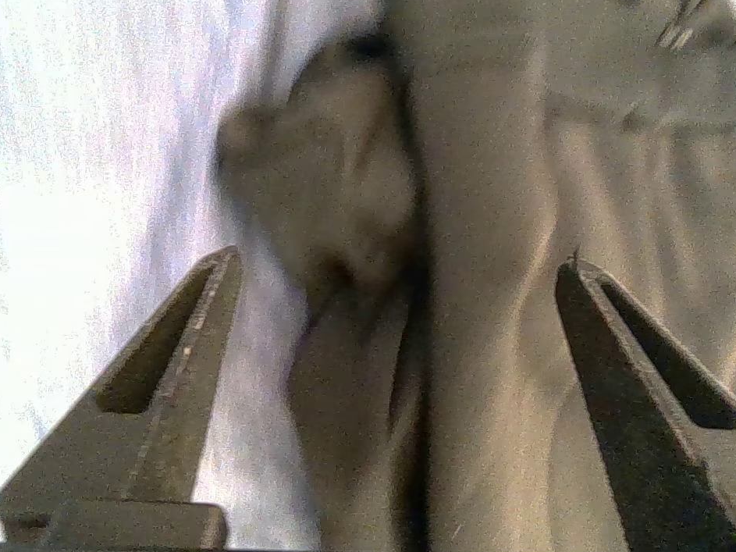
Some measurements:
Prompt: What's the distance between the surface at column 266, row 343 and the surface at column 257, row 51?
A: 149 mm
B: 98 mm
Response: B

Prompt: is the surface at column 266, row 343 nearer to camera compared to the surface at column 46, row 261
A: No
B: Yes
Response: A

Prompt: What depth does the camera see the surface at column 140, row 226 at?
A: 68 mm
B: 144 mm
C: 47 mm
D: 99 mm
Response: B

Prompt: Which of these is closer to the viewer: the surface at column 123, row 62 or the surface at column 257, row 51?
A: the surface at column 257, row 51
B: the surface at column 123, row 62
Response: B

